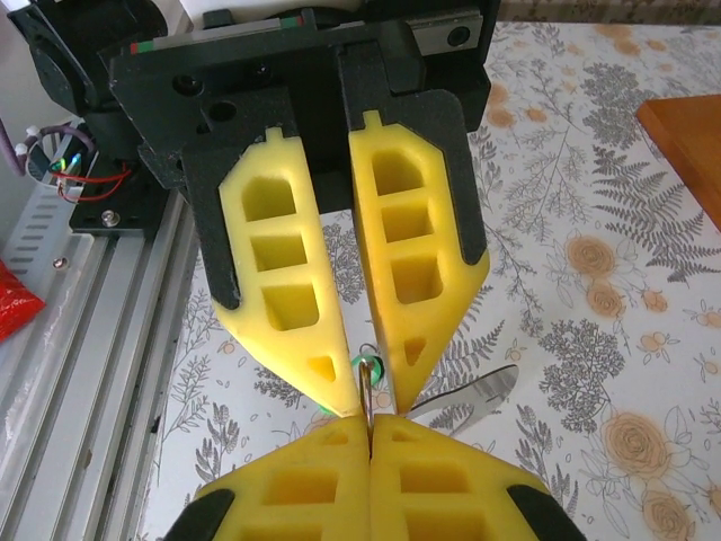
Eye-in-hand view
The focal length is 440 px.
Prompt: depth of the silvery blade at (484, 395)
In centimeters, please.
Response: Roughly 29.7 centimeters.

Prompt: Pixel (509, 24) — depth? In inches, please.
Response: Roughly 21.5 inches.

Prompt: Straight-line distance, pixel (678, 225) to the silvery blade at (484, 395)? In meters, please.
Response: About 0.243 meters apart.

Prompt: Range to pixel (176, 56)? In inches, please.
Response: Close to 3.9 inches.

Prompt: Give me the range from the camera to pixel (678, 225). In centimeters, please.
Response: Estimated at 37.9 centimeters.

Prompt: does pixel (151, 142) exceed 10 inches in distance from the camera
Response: No

